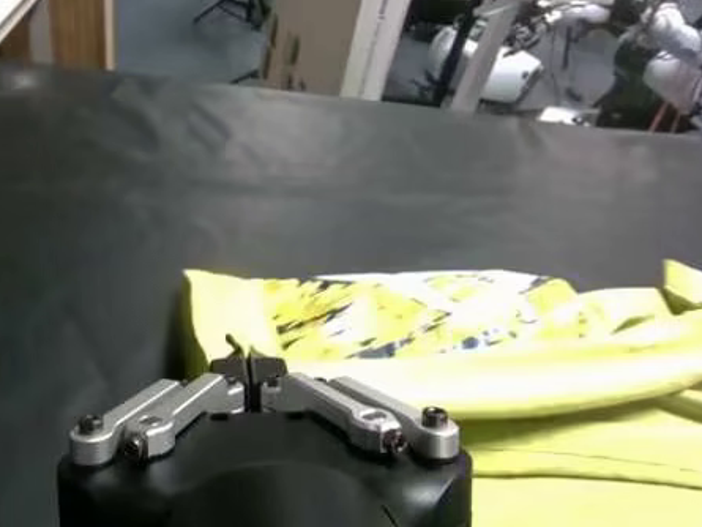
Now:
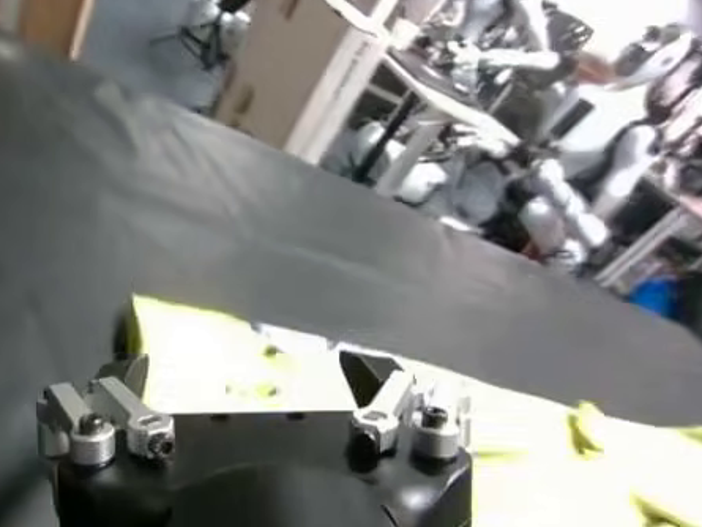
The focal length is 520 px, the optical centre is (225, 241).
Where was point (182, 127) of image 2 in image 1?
[205, 102]
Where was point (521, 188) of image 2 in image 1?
[635, 48]
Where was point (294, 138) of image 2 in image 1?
[348, 74]
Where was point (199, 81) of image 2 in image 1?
[249, 43]
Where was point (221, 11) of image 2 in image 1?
out of view
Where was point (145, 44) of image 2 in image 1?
[189, 24]
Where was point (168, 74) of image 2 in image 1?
[217, 47]
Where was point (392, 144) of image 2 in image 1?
[469, 45]
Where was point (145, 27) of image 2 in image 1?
[185, 8]
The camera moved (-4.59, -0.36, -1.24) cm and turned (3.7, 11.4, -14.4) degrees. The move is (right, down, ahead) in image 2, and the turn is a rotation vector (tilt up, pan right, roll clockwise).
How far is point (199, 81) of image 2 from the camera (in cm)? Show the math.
In image 1: (249, 43)
Lens distortion: small
Without the rotation = (249, 43) rotated by (-3.7, -11.4, 14.4) degrees = (190, 79)
Disparity in x = 190 - 199 = -9 px, too small to triangulate
Depth: about 308.3 cm
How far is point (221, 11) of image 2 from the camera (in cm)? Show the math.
In image 1: out of view, so can't triangulate
Depth: about 341.8 cm
